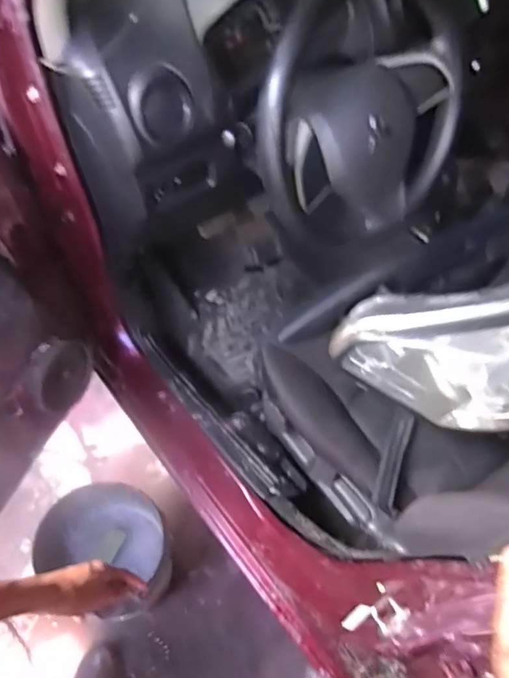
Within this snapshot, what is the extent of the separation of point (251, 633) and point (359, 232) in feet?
3.427

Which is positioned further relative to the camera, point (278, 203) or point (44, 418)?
point (44, 418)

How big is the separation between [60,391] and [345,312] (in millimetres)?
616

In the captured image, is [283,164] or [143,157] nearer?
[283,164]

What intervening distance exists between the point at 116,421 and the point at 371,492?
36.13 inches

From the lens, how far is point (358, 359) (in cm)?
96.7

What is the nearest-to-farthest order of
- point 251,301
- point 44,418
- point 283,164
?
point 283,164 < point 44,418 < point 251,301

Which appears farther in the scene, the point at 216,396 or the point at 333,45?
the point at 216,396

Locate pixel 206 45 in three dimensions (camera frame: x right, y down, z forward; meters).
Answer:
(-0.076, -0.419, 0.896)

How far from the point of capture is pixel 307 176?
86.1 centimetres

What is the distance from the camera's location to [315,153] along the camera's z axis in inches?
33.44

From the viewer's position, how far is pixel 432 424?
0.942m

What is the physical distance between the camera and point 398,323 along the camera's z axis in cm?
92.8

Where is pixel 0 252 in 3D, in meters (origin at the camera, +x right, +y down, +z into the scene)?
(-0.429, -0.134, 0.914)

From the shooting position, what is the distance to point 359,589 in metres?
0.752

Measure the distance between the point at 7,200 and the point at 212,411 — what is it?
22.52 inches

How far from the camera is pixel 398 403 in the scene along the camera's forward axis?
3.148ft

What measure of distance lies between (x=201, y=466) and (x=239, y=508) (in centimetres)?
14.5

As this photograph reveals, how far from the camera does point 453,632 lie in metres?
0.440

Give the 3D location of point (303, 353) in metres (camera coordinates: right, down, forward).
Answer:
(0.090, 0.038, 1.006)

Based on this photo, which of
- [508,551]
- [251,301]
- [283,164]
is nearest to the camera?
[508,551]

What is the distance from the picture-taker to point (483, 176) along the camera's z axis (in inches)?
50.60

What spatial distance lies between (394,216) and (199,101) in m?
0.357
